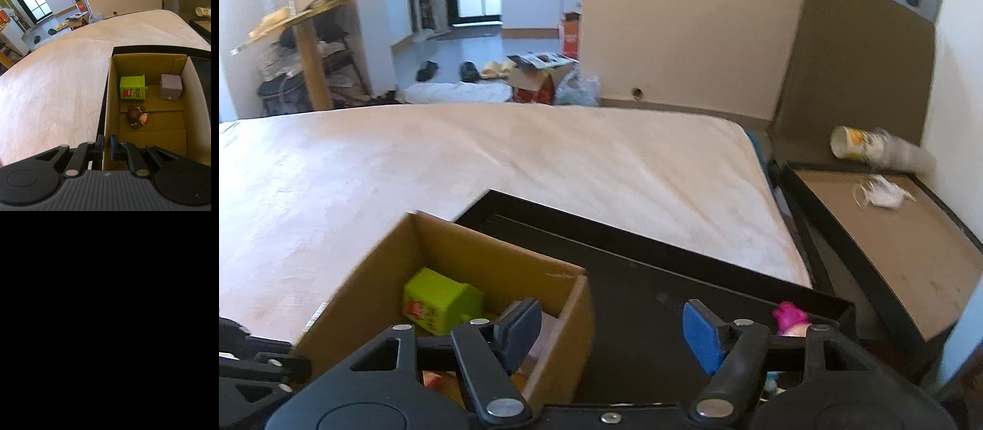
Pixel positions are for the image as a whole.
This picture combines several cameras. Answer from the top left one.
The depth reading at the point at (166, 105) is 23.0cm.
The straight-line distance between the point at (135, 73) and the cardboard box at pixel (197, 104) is 13.3cm.
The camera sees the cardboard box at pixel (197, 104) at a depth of 15.6cm.
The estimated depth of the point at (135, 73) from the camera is 23.3cm.
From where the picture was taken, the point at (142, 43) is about 34.4cm away.
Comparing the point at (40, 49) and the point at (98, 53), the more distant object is the point at (40, 49).
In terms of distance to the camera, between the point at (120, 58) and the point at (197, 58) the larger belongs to the point at (197, 58).
